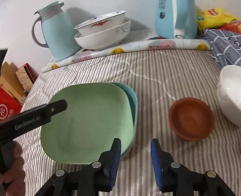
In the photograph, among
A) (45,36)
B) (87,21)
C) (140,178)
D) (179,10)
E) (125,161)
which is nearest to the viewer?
(140,178)

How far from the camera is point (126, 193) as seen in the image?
0.133m

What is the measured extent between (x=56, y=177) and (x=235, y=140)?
246 millimetres

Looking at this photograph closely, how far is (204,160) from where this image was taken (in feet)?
0.423

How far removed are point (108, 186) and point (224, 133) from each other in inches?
7.72

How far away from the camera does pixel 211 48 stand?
0.817ft

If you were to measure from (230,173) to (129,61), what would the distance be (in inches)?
12.91

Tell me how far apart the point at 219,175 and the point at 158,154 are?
135 millimetres

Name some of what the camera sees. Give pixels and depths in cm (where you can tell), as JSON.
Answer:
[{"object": "checked cloth", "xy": [240, 55]}, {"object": "fruit-print mat", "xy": [153, 45], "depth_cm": 30.5}, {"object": "blue plate", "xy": [132, 103], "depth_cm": 17.3}]

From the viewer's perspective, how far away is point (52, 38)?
0.358 metres

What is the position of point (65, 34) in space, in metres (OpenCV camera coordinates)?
(-0.207, -0.236, 0.376)

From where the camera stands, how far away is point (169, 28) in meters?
0.298

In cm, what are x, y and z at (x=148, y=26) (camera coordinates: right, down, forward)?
(10.5, -30.0, 43.4)

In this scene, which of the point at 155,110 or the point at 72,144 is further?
the point at 155,110

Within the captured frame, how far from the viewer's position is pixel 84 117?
0.191 metres

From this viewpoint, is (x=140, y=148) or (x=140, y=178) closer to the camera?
(x=140, y=178)

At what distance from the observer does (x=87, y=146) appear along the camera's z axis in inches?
6.76

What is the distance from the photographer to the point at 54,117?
17.6 centimetres
